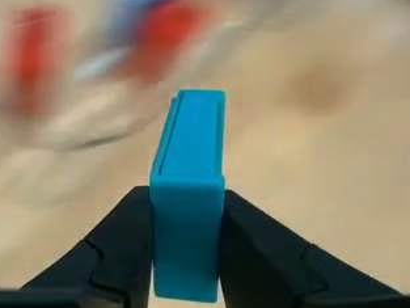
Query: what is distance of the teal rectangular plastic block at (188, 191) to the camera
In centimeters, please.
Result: 8.9 centimetres
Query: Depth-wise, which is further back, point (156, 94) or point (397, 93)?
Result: point (397, 93)
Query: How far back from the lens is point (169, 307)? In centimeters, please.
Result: 25.6 centimetres
